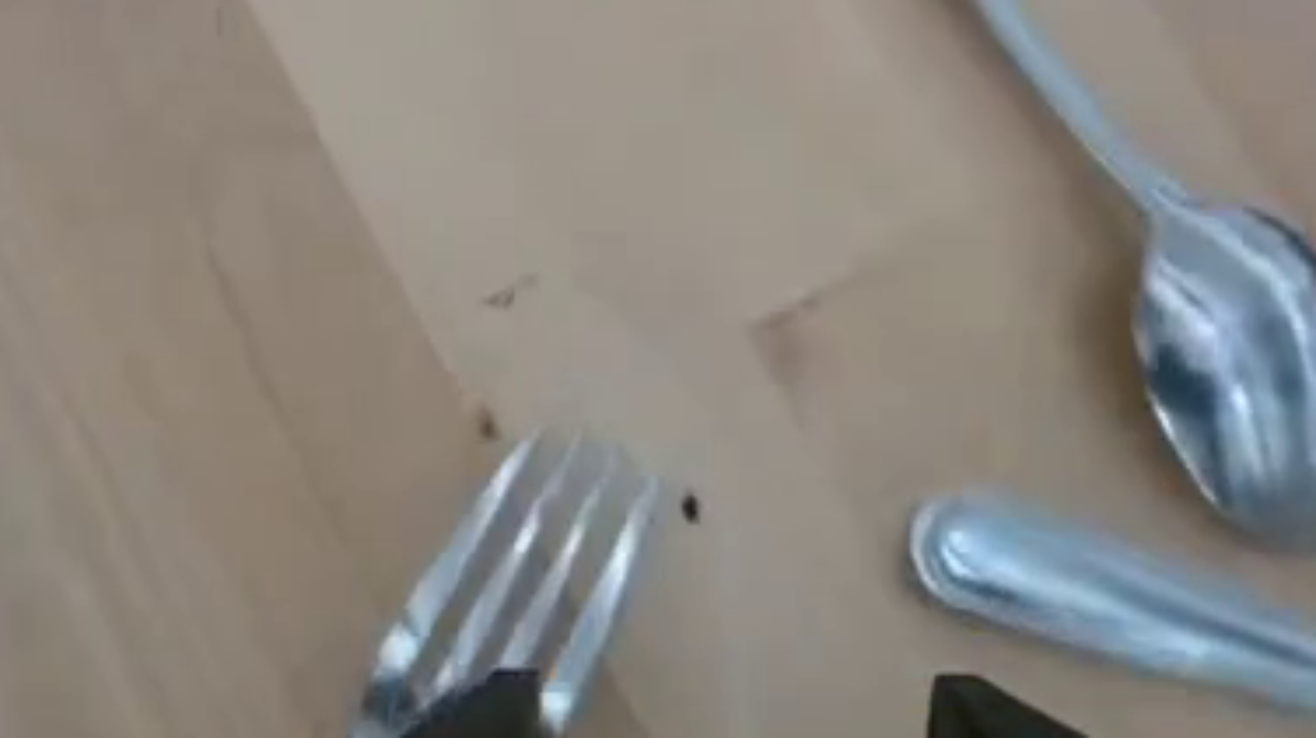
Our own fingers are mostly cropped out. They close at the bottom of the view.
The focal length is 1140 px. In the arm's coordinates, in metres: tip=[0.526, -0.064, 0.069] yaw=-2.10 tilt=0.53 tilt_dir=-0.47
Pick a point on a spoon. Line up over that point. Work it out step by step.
Spoon: pixel (1244, 334)
Where the gripper would land: (718, 710)
Error right in the picture ≈ 0.083 m
Error up in the picture ≈ 0.058 m
Picture right, in the arm's axes = (cos(yaw), sin(yaw)) = (cos(-2.10), sin(-2.10)) = (-0.505, -0.863)
Picture up, in the arm's axes = (-sin(yaw), cos(yaw)) = (0.863, -0.505)
Move = error right × picture right + error up × picture up = 0.083 × (-0.505, -0.863) + 0.058 × (0.863, -0.505) = (0.008, -0.101) m
New position = tip + move = (0.526, -0.064) + (0.008, -0.101) = (0.534, -0.165) m
Length of the move = √(0.008² + (-0.101)²) = 0.101 m
Lined up before the move (within 0.02 m)? 0.101 ≥ 0.02, so no
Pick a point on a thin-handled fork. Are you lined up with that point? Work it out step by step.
Thin-handled fork: pixel (561, 512)
Where the gripper would land: (718, 710)
Error right in the picture ≈ -0.024 m
Error up in the picture ≈ 0.031 m
Picture right, in the arm's axes = (cos(yaw), sin(yaw)) = (cos(-2.10), sin(-2.10)) = (-0.505, -0.863)
Picture up, in the arm's axes = (-sin(yaw), cos(yaw)) = (0.863, -0.505)
Move = error right × picture right + error up × picture up = -0.024 × (-0.505, -0.863) + 0.031 × (0.863, -0.505) = (0.039, 0.005) m
New position = tip + move = (0.526, -0.064) + (0.039, 0.005) = (0.565, -0.059) m
Length of the move = √(0.039² + 0.005²) = 0.039 m
Lined up (within 0.02 m)? 0.039 ≥ 0.02, so no
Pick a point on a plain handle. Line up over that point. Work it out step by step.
Plain handle: pixel (1020, 568)
Where the gripper would land: (718, 710)
Error right in the picture ≈ 0.047 m
Error up in the picture ≈ 0.022 m
Picture right, in the arm's axes = (cos(yaw), sin(yaw)) = (cos(-2.10), sin(-2.10)) = (-0.505, -0.863)
Picture up, in the arm's axes = (-sin(yaw), cos(yaw)) = (0.863, -0.505)
Move = error right × picture right + error up × picture up = 0.047 × (-0.505, -0.863) + 0.022 × (0.863, -0.505) = (-0.005, -0.052) m
New position = tip + move = (0.526, -0.064) + (-0.005, -0.052) = (0.521, -0.116) m
Length of the move = √((-0.005)² + (-0.052)²) = 0.052 m
Lined up before the move (within 0.02 m)? 0.052 ≥ 0.02, so no
